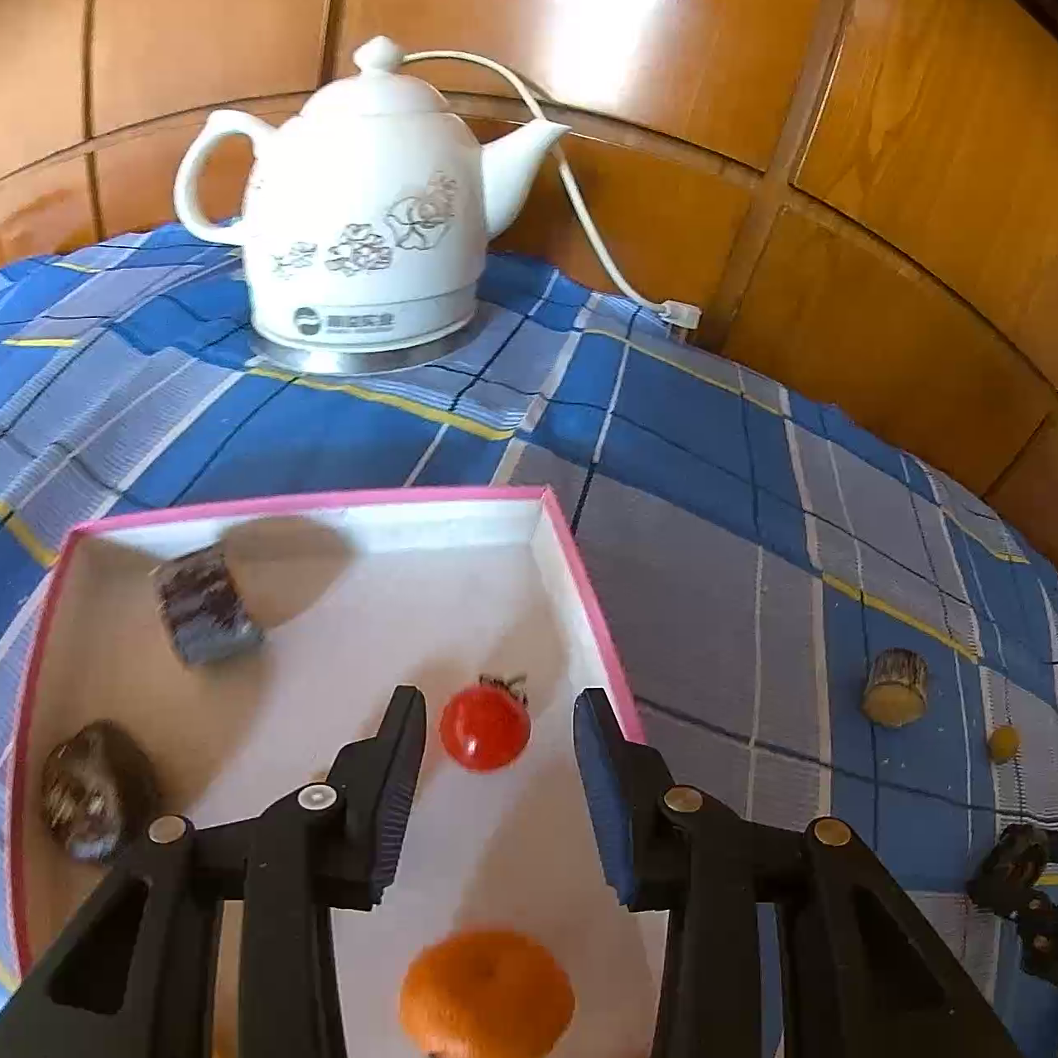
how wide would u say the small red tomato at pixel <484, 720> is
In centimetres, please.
Looks like 2.5 cm.
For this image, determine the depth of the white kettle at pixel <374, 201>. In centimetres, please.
That's 19.2 cm.
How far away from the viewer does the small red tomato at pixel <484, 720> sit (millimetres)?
About 135 mm from the camera.
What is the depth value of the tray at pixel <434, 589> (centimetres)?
It's about 18.2 cm away.
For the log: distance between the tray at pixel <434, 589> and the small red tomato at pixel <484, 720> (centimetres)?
The distance is about 6.1 cm.
